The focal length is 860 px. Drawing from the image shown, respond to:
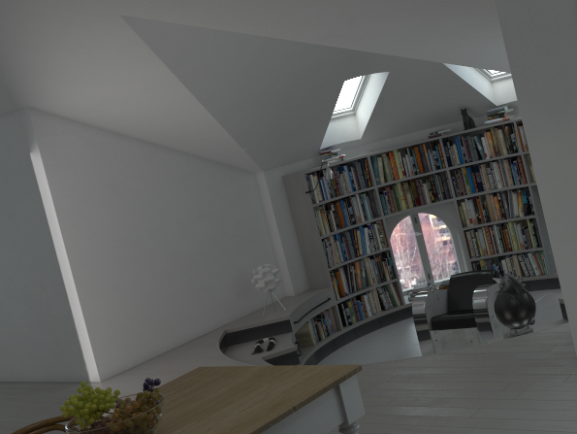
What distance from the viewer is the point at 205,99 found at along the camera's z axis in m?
7.64

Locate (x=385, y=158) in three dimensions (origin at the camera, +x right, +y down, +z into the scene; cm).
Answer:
(118, -71, 1035)

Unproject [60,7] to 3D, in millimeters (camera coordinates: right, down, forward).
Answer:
(-1535, -1416, 5858)

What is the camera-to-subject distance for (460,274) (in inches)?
344

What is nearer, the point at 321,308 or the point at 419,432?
the point at 419,432

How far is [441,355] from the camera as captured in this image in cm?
615

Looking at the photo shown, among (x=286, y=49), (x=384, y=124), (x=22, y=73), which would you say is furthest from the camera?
(x=384, y=124)

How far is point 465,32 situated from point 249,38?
2.08m

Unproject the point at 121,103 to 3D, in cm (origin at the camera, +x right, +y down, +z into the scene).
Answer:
(-148, -101, 774)

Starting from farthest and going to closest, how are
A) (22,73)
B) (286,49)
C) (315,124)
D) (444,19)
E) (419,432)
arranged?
(315,124)
(286,49)
(22,73)
(444,19)
(419,432)

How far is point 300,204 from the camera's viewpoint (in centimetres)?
995

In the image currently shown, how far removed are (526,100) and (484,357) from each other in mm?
1827

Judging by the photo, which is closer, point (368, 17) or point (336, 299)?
point (368, 17)

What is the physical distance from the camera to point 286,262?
994 cm

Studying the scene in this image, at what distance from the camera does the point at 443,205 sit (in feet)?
35.1

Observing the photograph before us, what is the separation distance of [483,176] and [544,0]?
5506 mm

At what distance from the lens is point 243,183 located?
9.78 m

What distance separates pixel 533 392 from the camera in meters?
4.96

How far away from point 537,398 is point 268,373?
187cm

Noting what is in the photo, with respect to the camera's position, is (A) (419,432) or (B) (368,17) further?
(B) (368,17)

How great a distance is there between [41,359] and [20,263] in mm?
985

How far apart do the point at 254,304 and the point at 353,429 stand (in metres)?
6.19

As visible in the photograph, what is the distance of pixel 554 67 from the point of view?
4.93 metres
